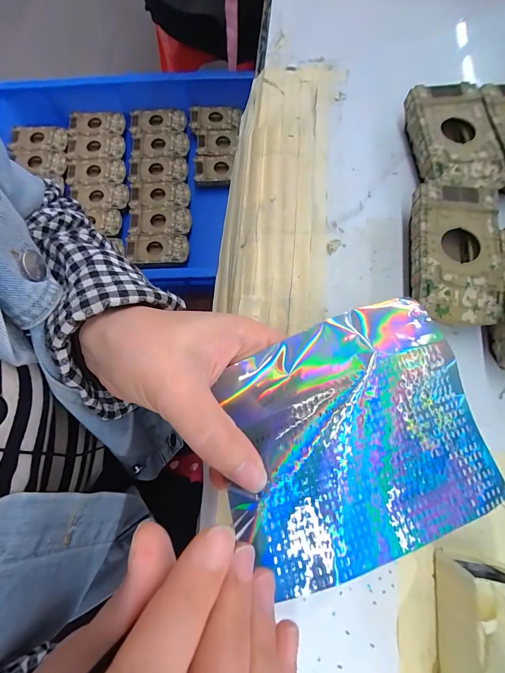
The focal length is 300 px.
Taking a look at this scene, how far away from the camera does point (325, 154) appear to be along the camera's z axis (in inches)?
9.94

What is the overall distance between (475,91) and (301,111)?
0.421 feet

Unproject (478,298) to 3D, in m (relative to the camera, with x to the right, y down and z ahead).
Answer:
(0.139, -0.024, 0.196)

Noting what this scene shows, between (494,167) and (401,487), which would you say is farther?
(494,167)

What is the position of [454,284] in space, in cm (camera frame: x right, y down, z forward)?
(12.5, -3.3, 19.7)

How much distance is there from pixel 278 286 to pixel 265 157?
11.2cm

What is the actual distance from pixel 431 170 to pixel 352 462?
21.5cm

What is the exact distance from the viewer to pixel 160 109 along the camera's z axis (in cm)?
52.4

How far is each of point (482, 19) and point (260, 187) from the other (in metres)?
0.382

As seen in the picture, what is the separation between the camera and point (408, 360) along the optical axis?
0.491 ft

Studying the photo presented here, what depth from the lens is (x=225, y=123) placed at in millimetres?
527

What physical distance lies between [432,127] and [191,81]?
1.456ft

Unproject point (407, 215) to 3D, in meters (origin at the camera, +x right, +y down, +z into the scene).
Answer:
(0.116, -0.091, 0.235)

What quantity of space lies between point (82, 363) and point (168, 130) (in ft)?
1.683

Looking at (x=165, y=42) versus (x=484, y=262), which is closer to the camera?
(x=484, y=262)

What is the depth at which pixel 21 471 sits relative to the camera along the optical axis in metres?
0.166

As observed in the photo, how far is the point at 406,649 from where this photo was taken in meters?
0.164

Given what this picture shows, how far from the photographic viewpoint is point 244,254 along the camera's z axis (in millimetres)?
221

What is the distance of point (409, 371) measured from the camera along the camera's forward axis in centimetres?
14.9

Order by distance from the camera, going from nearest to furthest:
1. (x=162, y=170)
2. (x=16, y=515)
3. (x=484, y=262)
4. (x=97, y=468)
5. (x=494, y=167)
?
(x=16, y=515) → (x=484, y=262) → (x=494, y=167) → (x=97, y=468) → (x=162, y=170)

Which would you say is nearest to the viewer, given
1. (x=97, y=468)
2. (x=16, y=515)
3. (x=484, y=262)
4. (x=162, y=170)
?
(x=16, y=515)

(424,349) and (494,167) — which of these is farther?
(494,167)

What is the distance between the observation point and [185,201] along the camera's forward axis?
19.41 inches
